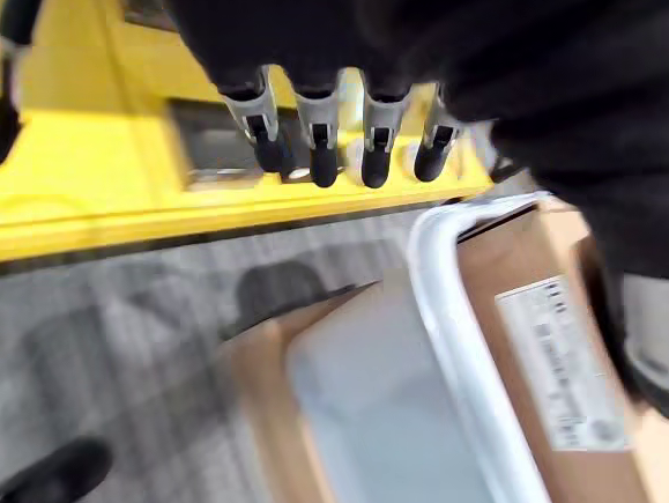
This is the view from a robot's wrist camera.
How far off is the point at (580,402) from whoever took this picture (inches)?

9.1 in.

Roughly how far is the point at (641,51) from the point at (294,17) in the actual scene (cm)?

6.0 cm.

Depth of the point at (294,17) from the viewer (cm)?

6.7 cm.

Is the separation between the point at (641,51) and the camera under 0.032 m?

No.

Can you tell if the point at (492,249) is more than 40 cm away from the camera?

No.

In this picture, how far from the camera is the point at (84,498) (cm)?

47.1 cm.

